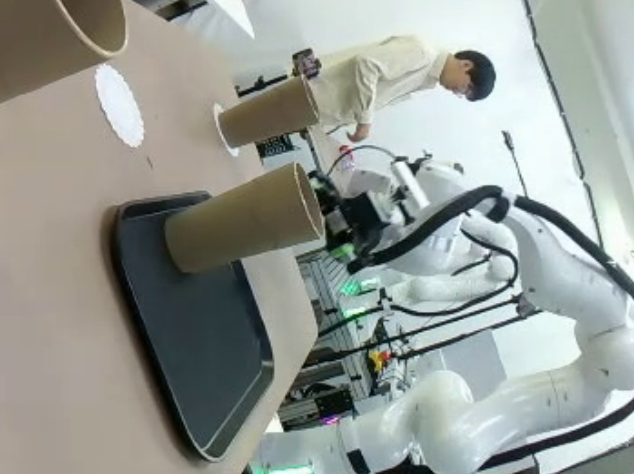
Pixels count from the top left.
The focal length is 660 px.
the surface at [464, 335] distance from lens - 2.73 m
d(the surface at [456, 333], the surface at [289, 200]) - 2.40 m
larger camera distance the surface at [298, 37] or the surface at [456, 333] - The surface at [298, 37]
the surface at [88, 416] range from camera - 0.44 m
